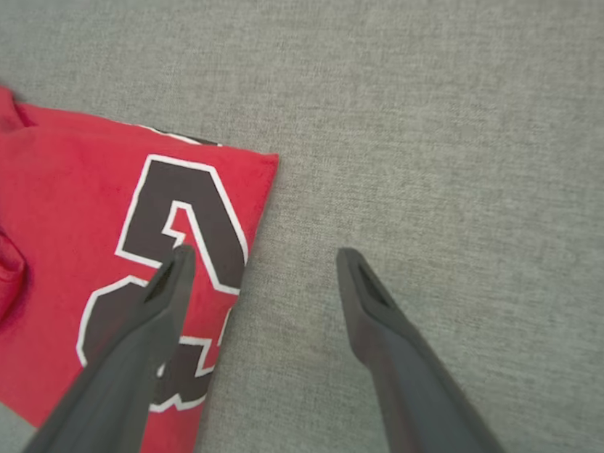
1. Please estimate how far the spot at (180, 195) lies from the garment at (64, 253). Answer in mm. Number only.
64
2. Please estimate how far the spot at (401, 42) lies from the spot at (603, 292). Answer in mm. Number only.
116
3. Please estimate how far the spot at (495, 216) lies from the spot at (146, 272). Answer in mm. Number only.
133
